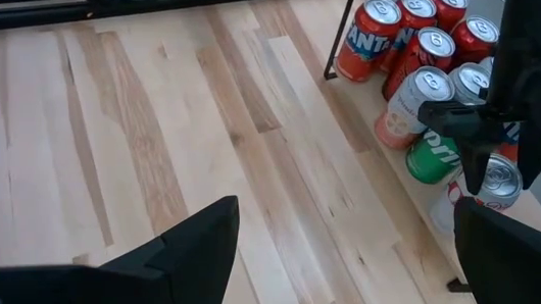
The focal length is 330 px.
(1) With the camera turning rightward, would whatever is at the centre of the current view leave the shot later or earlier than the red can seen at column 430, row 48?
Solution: Earlier.
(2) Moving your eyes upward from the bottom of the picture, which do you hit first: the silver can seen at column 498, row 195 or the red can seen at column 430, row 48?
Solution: The silver can.
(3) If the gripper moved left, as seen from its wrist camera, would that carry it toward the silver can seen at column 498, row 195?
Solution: No.
